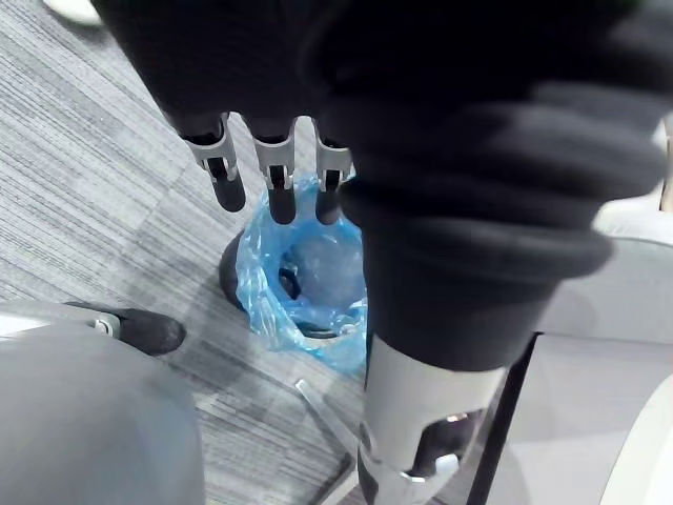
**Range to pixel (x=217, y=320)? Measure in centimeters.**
About 56.5 centimeters.

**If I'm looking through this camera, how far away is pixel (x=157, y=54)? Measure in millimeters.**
About 65 millimeters.

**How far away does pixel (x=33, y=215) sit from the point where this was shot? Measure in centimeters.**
About 44.6 centimeters.

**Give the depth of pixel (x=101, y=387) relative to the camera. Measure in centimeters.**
About 18.1 centimeters.

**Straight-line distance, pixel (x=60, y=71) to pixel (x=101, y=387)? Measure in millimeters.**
About 524 millimeters.

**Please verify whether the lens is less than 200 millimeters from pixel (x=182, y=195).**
No.

